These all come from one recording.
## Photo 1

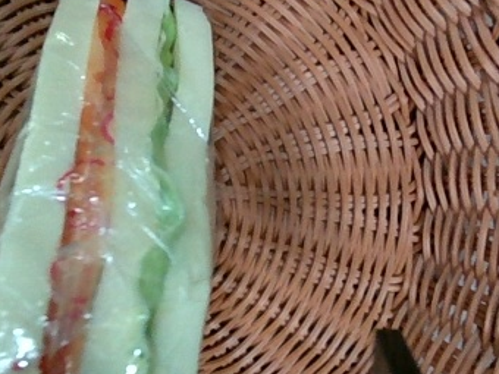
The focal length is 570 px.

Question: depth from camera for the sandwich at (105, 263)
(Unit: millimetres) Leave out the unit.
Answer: 143

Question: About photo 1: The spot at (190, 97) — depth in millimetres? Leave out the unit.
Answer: 172

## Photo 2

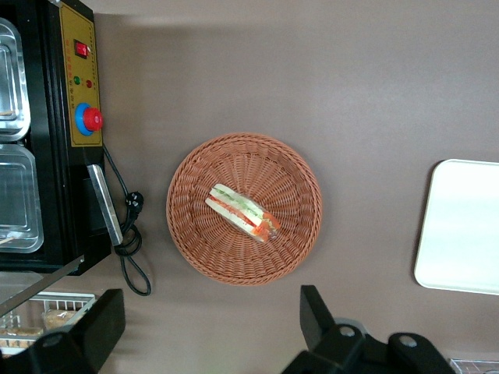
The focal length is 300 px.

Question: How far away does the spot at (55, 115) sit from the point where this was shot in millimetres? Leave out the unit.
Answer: 477

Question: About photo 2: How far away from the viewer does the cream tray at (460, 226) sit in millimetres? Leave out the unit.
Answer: 592

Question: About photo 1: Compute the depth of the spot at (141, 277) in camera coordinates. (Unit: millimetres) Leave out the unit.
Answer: 145

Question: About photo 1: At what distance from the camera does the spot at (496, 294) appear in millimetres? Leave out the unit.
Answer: 193

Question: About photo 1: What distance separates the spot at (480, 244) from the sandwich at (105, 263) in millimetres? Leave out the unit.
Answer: 130

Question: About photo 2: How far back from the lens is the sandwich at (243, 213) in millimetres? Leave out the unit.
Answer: 523

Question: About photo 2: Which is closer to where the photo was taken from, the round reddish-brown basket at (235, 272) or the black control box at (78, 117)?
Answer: black control box

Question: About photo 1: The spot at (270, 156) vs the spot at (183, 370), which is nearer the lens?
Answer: spot at (183, 370)

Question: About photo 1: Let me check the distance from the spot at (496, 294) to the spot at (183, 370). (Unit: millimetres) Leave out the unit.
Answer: 112

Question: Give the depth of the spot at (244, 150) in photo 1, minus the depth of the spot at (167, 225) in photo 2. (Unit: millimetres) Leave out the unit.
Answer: -423

